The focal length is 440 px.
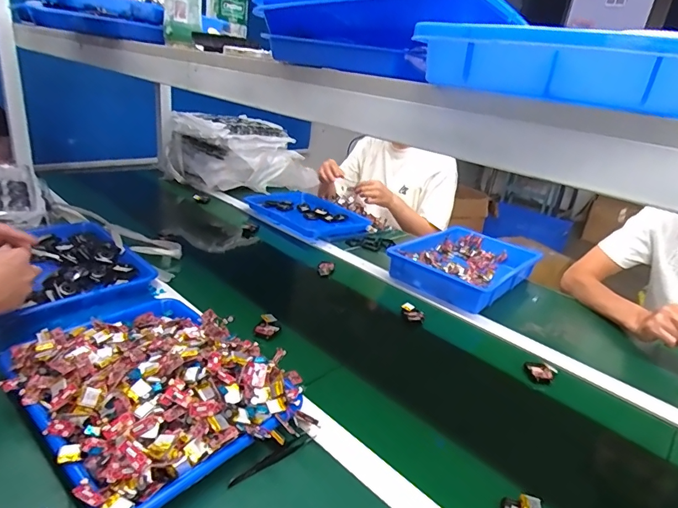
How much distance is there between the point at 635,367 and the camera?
0.817 meters

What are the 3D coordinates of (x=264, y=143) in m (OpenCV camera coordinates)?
(-0.233, -0.348, 1.367)

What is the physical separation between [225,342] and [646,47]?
1.705 ft

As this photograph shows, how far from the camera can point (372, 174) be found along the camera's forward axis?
1418 mm

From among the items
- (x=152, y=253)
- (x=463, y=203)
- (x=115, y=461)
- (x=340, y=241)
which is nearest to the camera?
(x=115, y=461)

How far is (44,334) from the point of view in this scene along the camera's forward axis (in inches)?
22.22

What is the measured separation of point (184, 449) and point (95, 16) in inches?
27.07

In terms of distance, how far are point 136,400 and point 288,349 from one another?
26.0cm

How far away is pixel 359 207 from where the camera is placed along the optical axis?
4.270ft

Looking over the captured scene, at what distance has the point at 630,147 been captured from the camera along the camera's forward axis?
28.8 cm

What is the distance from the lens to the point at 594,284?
0.965 m

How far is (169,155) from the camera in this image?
144.3 cm

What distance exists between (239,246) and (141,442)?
1069 mm

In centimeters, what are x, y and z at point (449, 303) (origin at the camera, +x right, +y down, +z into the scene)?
(22.4, 10.0, 88.2)

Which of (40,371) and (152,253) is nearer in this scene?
(40,371)

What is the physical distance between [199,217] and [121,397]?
947 mm

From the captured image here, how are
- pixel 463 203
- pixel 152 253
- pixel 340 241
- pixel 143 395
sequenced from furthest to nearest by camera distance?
pixel 463 203 → pixel 340 241 → pixel 152 253 → pixel 143 395

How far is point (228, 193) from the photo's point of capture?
54.70 inches

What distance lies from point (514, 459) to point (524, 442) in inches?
2.02

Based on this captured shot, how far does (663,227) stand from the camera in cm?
95.1

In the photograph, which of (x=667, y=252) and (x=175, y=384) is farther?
(x=667, y=252)

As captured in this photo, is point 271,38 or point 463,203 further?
point 463,203

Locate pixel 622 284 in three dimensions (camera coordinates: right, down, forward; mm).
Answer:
(882, 95, 1356)
